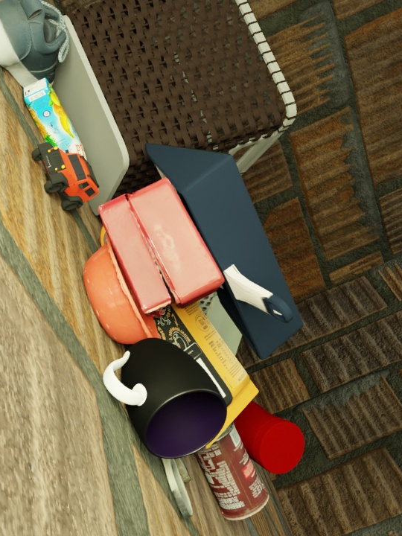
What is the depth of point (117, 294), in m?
0.704
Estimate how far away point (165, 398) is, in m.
0.597
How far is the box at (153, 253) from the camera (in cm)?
73.3
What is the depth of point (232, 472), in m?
0.926
